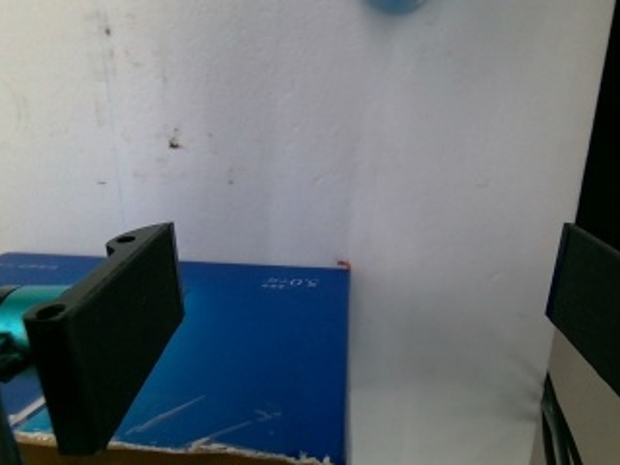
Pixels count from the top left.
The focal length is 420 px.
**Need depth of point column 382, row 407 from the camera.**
12 inches

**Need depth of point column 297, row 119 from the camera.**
10 inches

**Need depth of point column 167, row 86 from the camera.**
10 inches

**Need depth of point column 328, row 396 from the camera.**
6 inches

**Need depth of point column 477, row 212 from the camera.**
10 inches

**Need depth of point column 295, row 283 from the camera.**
10 inches

